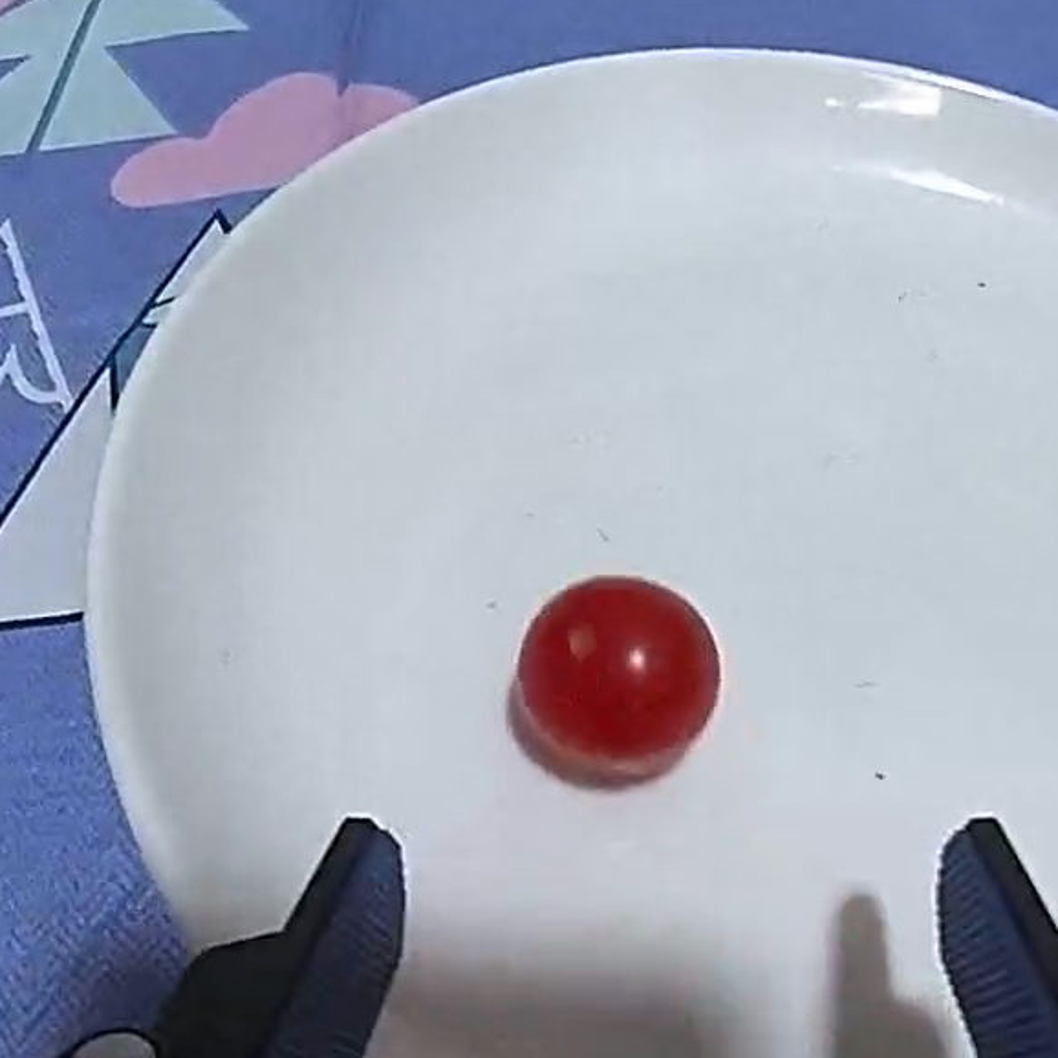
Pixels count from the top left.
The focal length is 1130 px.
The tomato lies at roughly 144 mm from the camera.
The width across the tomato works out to 27 mm.
